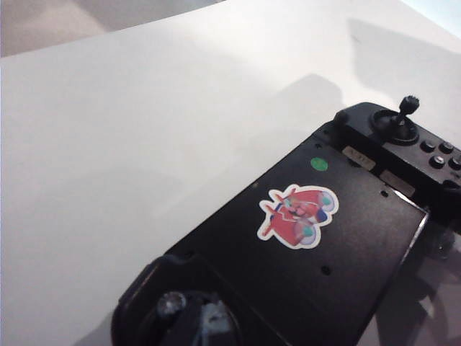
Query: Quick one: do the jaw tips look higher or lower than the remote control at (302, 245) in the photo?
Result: In the photo, the jaw tips appear lower than the remote control at (302, 245).
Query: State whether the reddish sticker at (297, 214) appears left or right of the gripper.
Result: right
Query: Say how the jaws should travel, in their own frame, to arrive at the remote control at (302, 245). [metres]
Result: Move 0.040 m right, 0.024 m down and 0.053 m forward.
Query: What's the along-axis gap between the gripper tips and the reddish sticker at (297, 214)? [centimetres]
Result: 6.8 cm along the approach axis.
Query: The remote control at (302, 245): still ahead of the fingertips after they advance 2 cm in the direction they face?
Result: yes
